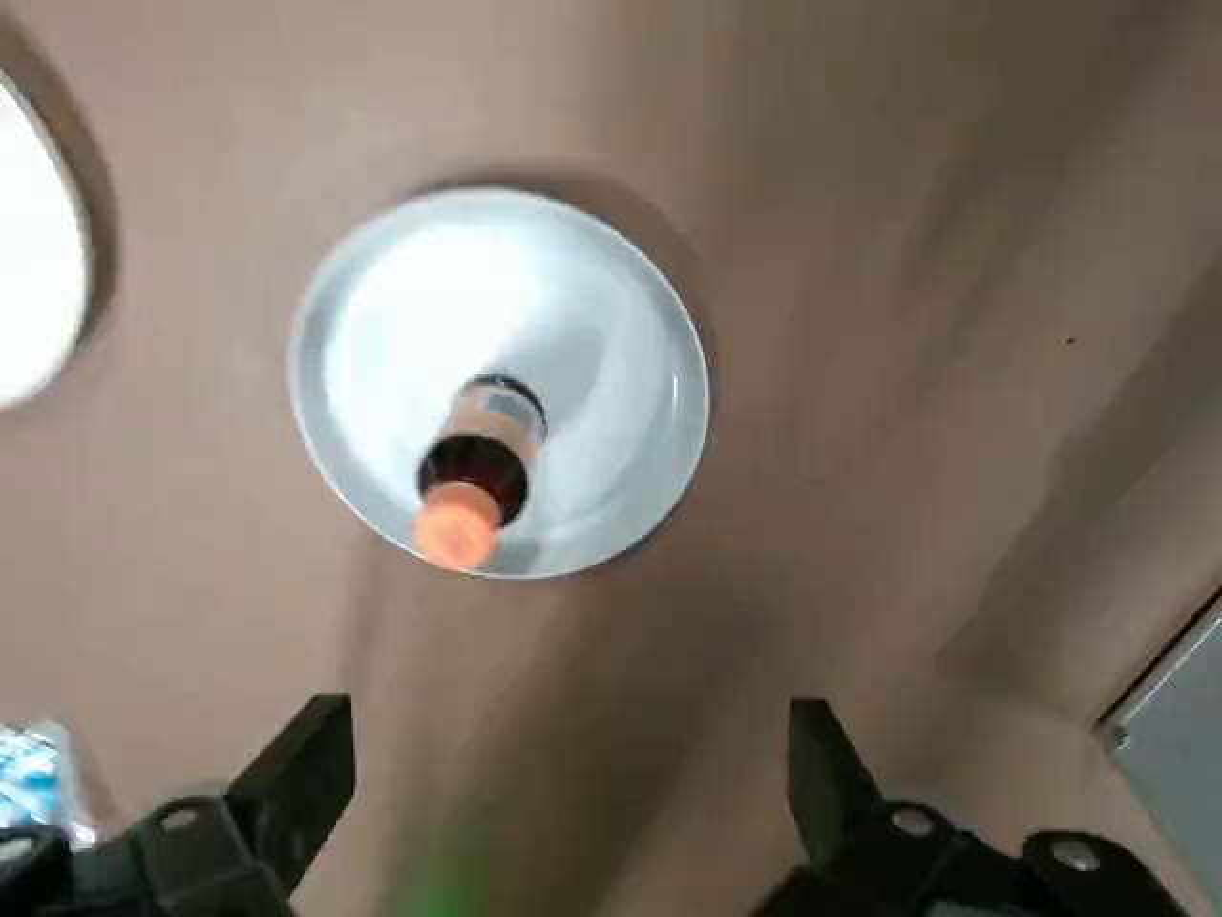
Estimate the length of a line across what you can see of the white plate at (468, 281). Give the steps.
True span ≈ 18.5 cm
Edge pixels: (299, 317), (702, 447)
Span in the image = √((702 - 299)² + (447 - 317)²) = 423 px
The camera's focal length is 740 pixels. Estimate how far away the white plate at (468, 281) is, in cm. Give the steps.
Depth = focal length · true span / span in the image = 740 · 18.5 / 423 = 32.4 cm
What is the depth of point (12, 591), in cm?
40.7
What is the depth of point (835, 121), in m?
0.290
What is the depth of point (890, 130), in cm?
29.2
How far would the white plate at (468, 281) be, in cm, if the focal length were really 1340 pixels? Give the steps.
Depth = focal length · true span / span in the image = 1340 · 18.5 / 423 = 58.6 cm
